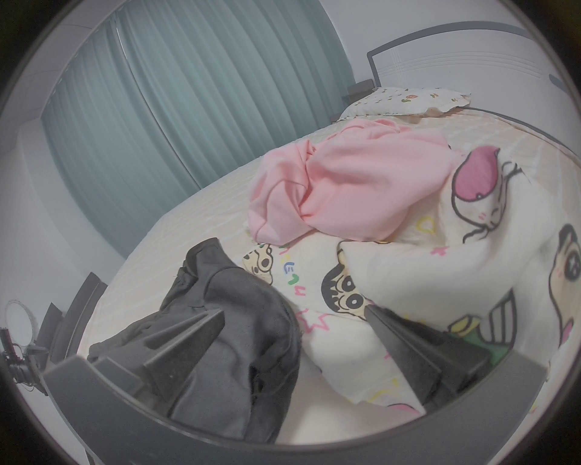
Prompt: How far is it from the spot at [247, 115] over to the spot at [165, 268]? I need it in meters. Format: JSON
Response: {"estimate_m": 1.28}

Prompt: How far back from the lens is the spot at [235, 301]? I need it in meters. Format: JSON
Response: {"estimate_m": 0.13}

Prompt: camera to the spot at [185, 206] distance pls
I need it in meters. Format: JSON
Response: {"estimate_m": 0.82}

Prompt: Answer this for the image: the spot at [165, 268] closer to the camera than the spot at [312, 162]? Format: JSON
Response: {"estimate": false}

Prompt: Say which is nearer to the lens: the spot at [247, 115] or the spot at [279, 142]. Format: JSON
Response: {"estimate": "spot at [247, 115]"}

